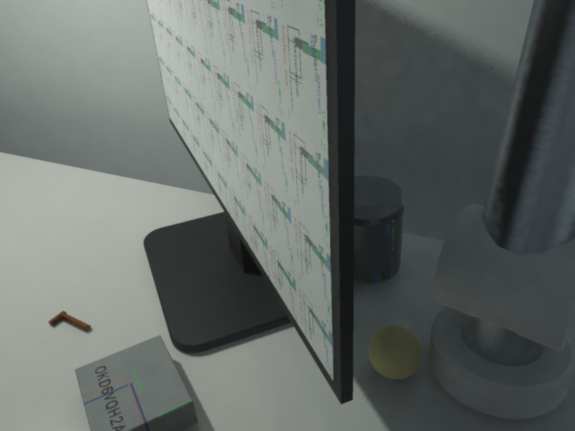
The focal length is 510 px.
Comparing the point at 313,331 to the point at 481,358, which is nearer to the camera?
the point at 313,331

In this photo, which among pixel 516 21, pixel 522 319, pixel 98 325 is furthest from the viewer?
pixel 516 21

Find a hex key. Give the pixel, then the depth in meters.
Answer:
(69, 320), 0.498 meters

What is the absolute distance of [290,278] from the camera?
33.6 cm

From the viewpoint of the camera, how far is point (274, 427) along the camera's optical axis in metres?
0.386

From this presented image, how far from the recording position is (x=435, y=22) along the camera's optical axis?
0.635 metres

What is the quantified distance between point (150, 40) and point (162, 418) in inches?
26.13

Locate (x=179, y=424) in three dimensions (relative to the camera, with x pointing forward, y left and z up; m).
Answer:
(0.384, 0.082, -0.159)

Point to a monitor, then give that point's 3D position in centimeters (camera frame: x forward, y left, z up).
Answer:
(265, 172), at (32.8, 1.4, 2.8)

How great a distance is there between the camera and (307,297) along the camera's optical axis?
12.12 inches

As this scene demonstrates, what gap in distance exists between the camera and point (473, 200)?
729 mm

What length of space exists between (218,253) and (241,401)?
0.654 feet

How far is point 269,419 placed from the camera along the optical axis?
392mm

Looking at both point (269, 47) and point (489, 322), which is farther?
point (489, 322)

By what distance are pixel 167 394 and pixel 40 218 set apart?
1.339 feet

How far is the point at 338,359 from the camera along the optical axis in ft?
0.935

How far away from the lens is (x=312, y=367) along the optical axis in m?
0.434

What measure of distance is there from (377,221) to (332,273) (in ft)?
0.758

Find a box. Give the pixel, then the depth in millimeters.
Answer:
(136, 391), 391 millimeters

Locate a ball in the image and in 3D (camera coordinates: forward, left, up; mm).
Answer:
(394, 352), at (395, -84, -107)

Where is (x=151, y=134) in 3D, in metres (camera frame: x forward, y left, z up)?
(0.956, 0.257, 0.152)
